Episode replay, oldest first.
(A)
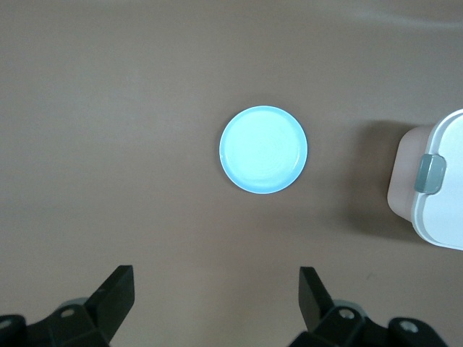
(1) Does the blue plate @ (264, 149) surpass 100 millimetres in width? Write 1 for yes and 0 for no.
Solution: 1
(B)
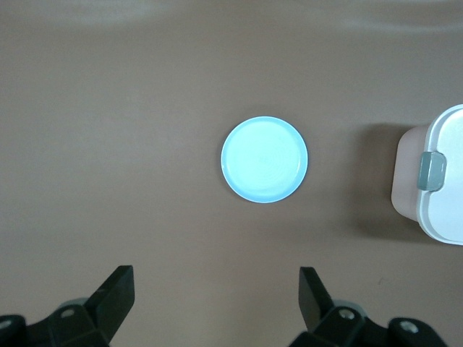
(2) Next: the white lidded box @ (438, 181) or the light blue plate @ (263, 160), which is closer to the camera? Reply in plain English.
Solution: The white lidded box.
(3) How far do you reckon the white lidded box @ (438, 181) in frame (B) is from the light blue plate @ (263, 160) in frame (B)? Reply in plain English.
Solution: Somewhere around 317 millimetres.
